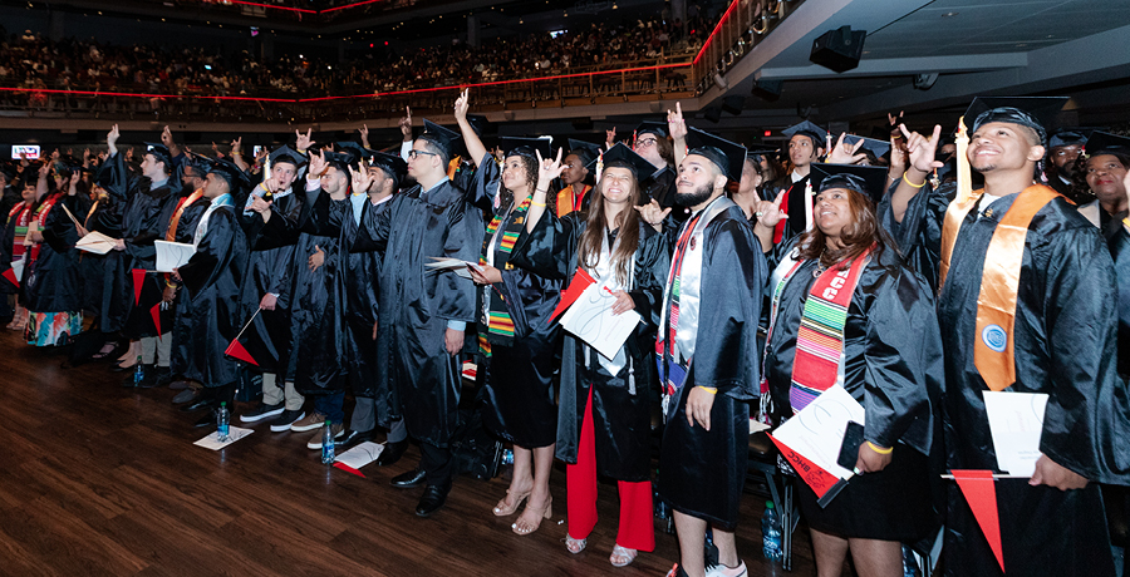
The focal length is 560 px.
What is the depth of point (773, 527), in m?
2.787
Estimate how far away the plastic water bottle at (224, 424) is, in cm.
410.5
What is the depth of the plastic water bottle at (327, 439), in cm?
377.5
